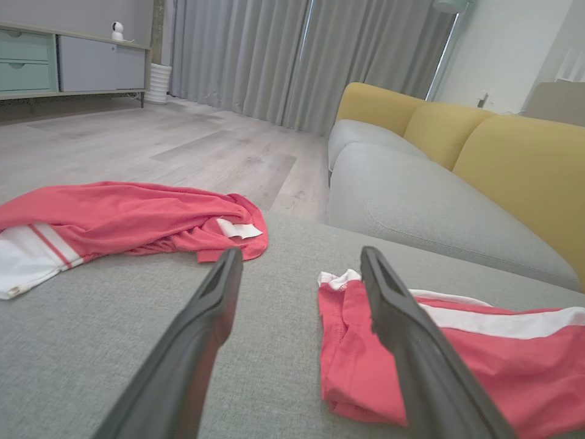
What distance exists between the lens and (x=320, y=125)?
3711mm

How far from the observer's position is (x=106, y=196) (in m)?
0.335

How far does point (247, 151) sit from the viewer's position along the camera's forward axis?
7.427ft

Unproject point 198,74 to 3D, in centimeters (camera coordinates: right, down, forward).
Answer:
(-113.4, -174.9, 366.8)

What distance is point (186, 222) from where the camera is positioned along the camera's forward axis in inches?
12.82

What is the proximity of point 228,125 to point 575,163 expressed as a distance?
266.6cm

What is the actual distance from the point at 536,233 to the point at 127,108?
2930mm

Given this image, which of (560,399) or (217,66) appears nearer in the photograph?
(560,399)

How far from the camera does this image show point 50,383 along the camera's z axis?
0.179 meters

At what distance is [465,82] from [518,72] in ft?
2.561

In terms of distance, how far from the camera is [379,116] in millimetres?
2734

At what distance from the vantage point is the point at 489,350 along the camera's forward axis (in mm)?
224

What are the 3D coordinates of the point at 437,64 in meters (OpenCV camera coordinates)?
(1.622, -1.734, 3.305)

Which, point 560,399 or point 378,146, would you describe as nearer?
point 560,399

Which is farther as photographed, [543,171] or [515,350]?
[543,171]

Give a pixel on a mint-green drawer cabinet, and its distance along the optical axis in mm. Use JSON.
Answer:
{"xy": [13, 61], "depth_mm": 1524}

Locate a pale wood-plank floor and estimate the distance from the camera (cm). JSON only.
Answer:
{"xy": [92, 146], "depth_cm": 161.1}

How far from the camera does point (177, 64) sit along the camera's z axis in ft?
11.984

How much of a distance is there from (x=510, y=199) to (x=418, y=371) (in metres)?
1.267
